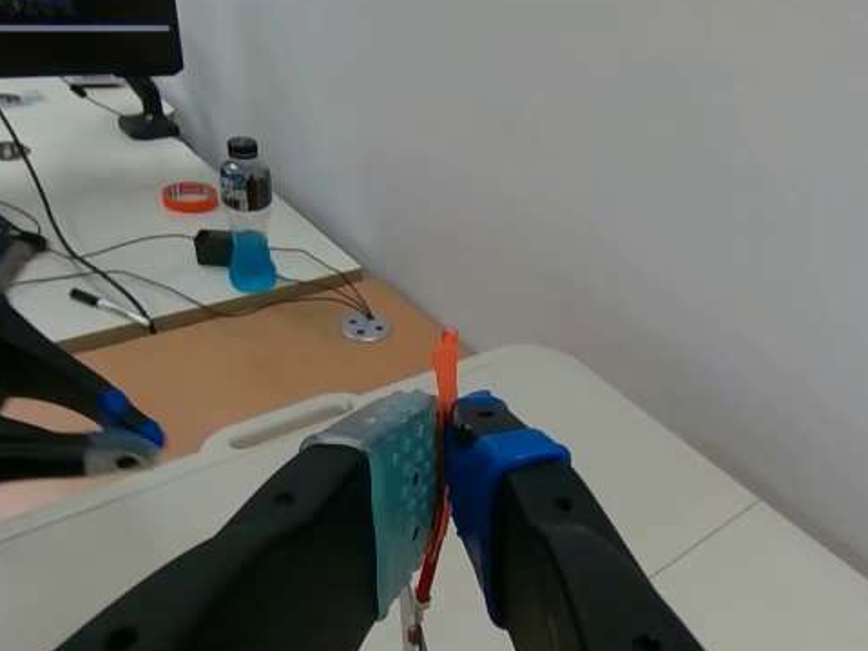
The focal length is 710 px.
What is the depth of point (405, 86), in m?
0.959
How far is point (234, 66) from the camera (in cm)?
129.7
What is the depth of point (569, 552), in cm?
8.0
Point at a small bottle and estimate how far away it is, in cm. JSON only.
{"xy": [245, 178], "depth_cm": 96.3}
